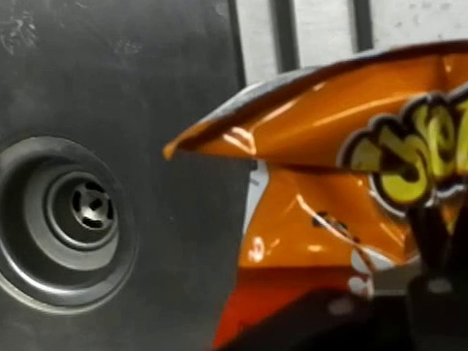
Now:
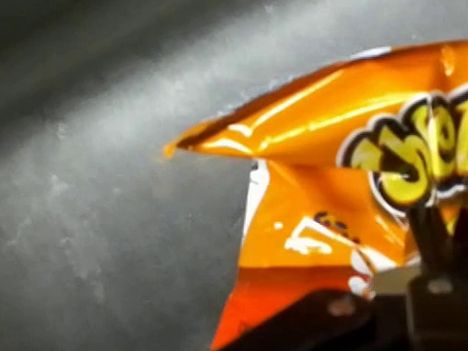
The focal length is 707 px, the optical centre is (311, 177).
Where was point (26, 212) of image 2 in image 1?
out of view
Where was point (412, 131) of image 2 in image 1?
moved
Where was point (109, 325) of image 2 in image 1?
out of view
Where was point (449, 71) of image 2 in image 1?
moved
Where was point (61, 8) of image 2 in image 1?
out of view
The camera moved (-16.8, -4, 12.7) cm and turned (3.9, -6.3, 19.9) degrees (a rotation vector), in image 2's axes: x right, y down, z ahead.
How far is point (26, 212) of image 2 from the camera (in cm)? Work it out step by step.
Match in image 1: out of view, so can't triangulate
Estimated depth ≈ 34.9 cm
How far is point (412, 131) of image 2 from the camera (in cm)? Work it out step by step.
Match in image 1: it moved, so can't triangulate
Estimated depth ≈ 14.3 cm
